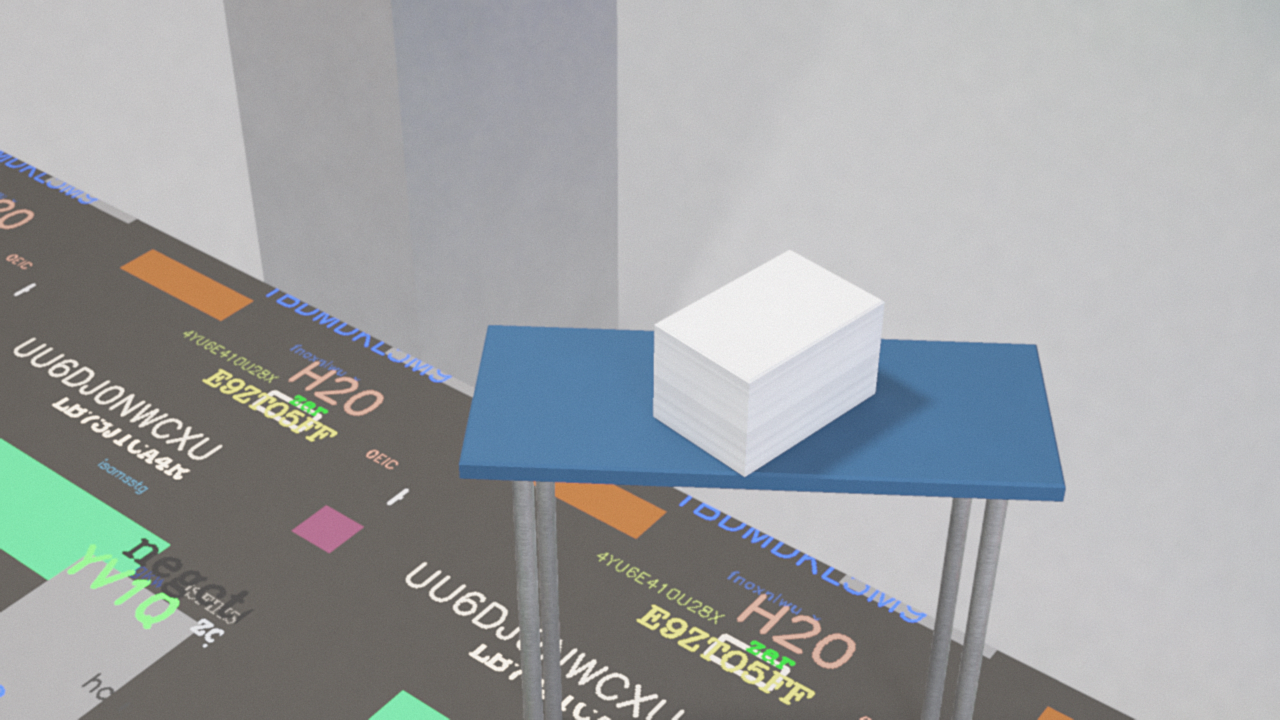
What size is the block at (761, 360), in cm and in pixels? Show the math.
Real span: about 8.2 cm
Edges: (664, 423), (867, 293)
Span in the image = sqrt((867 - 664)^2 + (423 - 293)^2) = 241 px
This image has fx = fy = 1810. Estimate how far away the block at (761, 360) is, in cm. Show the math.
Distance = focal length * real span / span in the image = 1810 * 8.2 / 241 = 61.6 cm
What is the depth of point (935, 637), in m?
0.745
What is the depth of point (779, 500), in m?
1.908
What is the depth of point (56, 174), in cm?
243.1
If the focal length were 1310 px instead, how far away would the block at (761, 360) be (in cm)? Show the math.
Distance = focal length * real span / span in the image = 1310 * 8.2 / 241 = 44.6 cm
